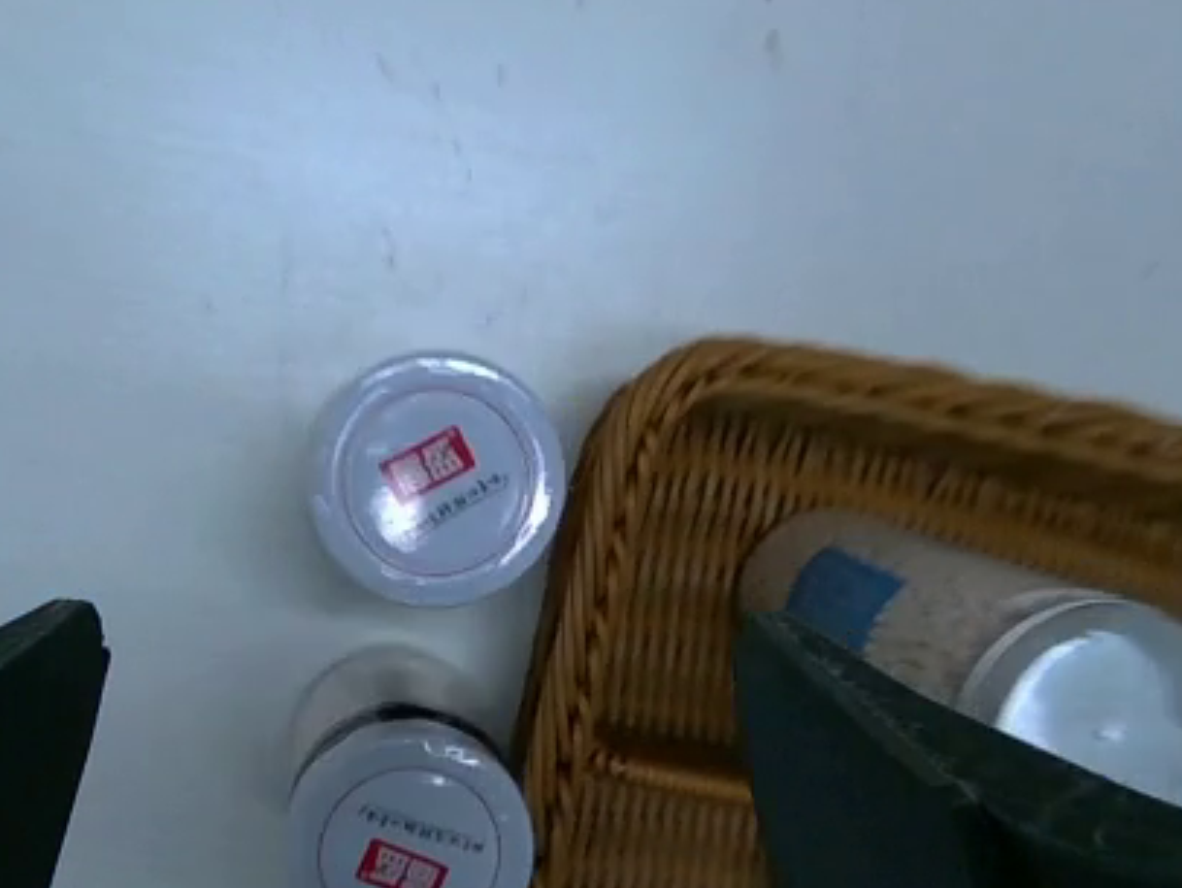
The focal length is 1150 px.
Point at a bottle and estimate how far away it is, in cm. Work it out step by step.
Pixel: (406, 807)
Edge pixels: (289, 809), (525, 809)
Span in the image = 525 - 289 = 236 px
True span ≈ 5.7 cm
Depth = focal length · true span / span in the image = 1150 · 5.7 / 236 = 27.8 cm
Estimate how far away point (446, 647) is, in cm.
36.8
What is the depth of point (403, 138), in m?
0.352
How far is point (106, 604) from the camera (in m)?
0.355
